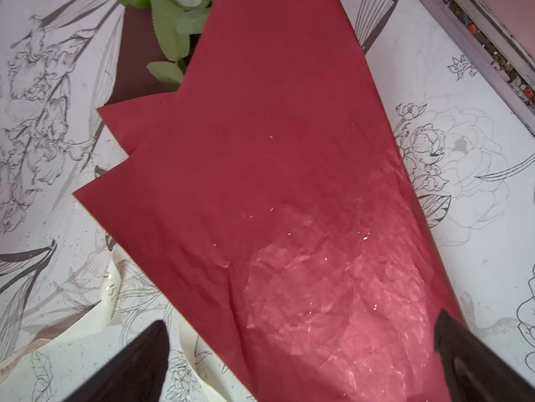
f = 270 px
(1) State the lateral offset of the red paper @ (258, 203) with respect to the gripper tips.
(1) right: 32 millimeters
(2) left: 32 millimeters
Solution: (2)
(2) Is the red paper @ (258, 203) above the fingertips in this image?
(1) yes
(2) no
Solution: (1)
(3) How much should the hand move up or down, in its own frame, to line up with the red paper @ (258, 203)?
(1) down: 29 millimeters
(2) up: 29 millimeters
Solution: (1)
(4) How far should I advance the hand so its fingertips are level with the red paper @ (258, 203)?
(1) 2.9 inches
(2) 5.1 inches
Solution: (2)
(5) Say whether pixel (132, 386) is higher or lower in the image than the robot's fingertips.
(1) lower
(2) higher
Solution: (1)
